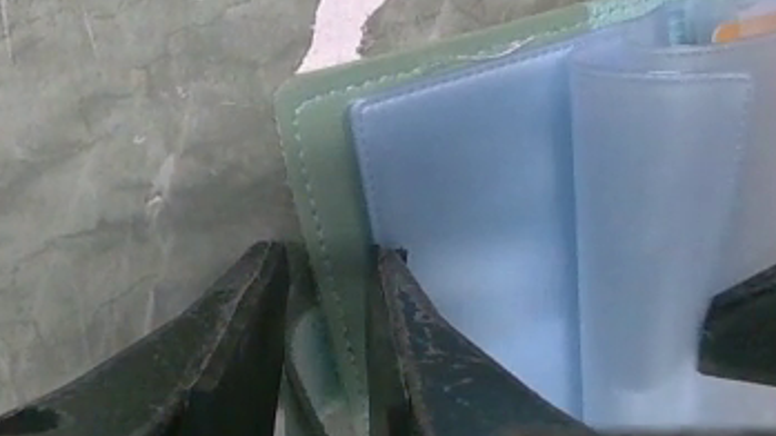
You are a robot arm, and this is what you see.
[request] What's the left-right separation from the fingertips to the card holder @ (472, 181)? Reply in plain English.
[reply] Roughly 1.9 cm right for the card holder @ (472, 181).
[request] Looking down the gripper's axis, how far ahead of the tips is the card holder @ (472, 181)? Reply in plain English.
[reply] About 1.7 cm.
